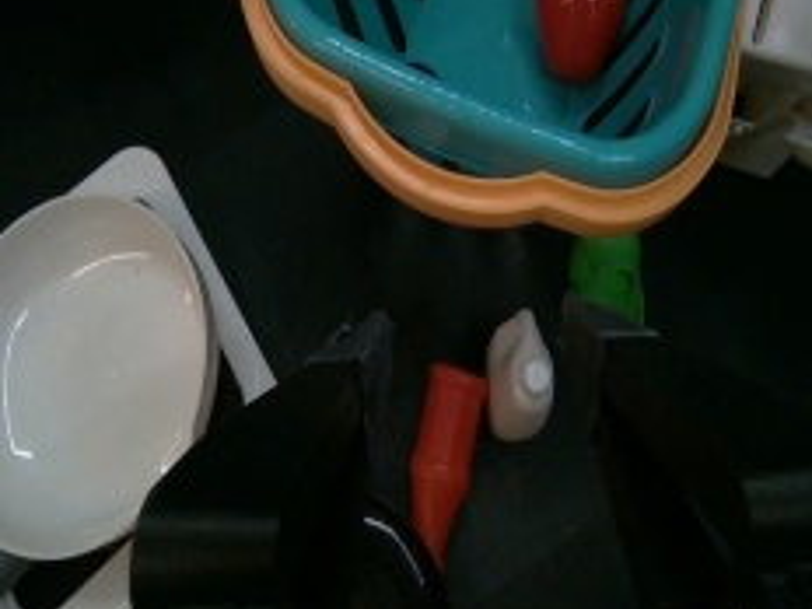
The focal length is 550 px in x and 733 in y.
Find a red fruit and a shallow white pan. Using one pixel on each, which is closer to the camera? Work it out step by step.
Red fruit: pixel (582, 12), depth ≈ 29.2 cm
Shallow white pan: pixel (103, 362), depth ≈ 25.7 cm
Compare the depths: 25.7 < 29.2
Closer: shallow white pan
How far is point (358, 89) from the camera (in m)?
0.20
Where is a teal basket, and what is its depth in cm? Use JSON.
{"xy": [488, 33], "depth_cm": 33.2}
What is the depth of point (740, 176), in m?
0.32
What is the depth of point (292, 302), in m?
0.29
